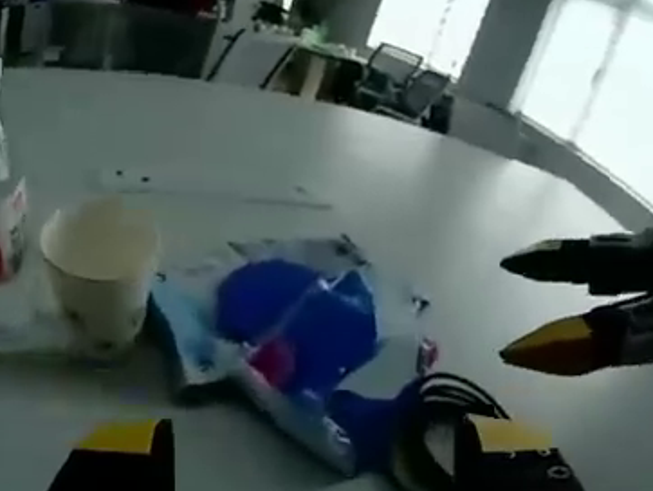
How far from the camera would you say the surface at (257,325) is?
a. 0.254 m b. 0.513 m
a
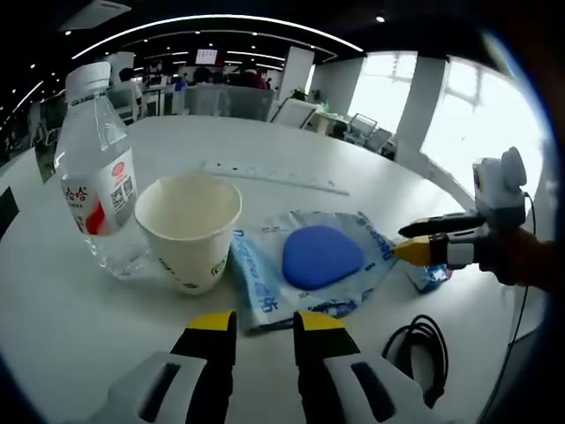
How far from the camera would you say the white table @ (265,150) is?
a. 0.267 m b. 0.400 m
b
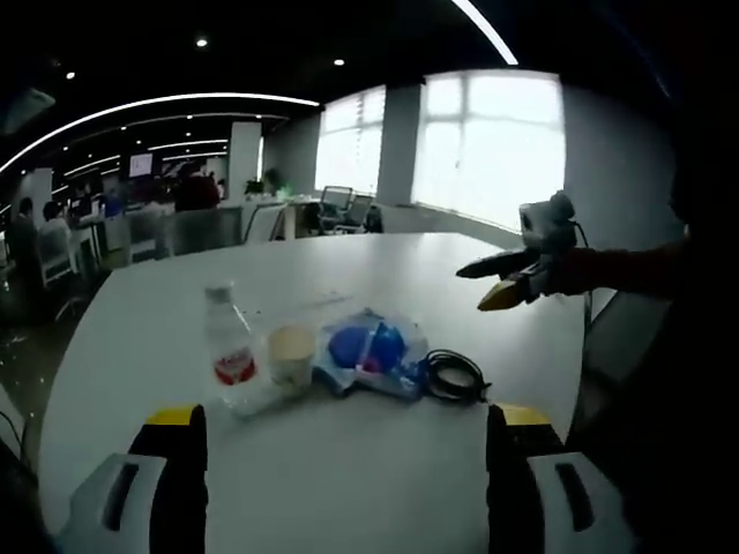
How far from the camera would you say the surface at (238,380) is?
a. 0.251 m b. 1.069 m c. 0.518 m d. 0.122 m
a
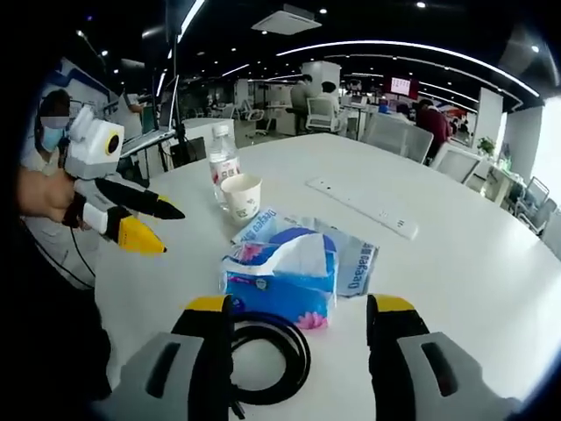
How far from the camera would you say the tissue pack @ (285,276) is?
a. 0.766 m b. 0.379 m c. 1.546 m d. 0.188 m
d
